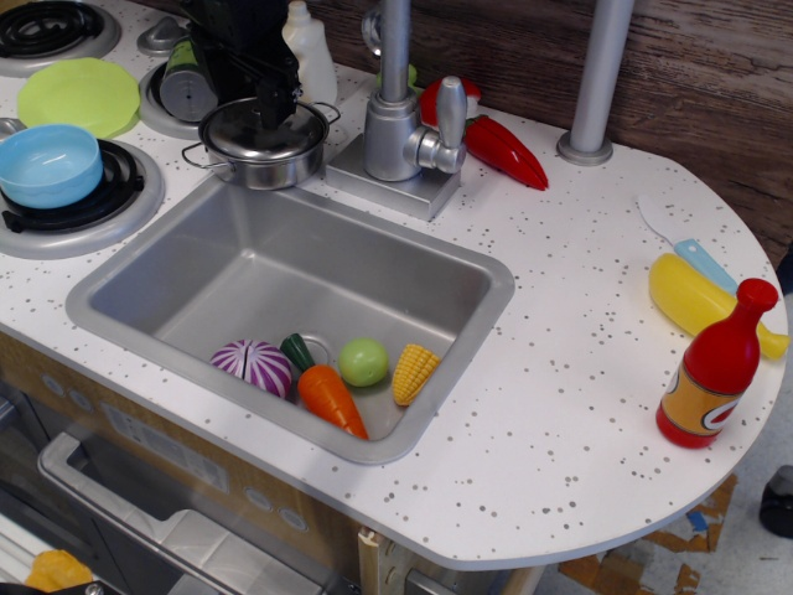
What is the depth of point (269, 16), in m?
0.496
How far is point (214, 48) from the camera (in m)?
0.530
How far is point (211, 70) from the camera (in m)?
0.542
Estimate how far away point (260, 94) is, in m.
0.512
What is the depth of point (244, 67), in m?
0.521
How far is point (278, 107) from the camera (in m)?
0.517
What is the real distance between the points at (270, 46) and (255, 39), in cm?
1.1
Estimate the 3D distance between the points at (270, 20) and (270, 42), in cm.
1.5
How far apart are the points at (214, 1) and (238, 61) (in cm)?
6.5
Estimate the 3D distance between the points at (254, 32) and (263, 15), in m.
0.012
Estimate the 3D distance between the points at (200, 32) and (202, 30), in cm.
0.3
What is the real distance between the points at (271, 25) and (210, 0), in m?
0.054
